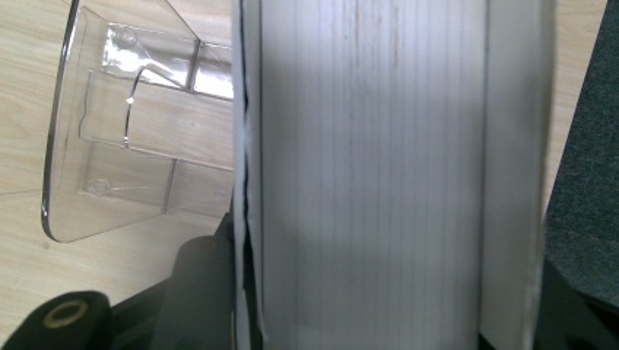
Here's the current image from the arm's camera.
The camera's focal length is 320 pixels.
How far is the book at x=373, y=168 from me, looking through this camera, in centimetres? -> About 6.5 cm.
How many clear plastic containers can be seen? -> Just one
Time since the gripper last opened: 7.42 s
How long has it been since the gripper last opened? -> It has been 7.42 s since the gripper last opened.
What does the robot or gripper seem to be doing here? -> It seems to be handling a large pale object with fine lines along it, close to the camera.
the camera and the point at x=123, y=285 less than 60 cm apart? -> Yes.
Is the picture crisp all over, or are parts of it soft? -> Parts of it are soft, especially the edges of the items closest to the camera.
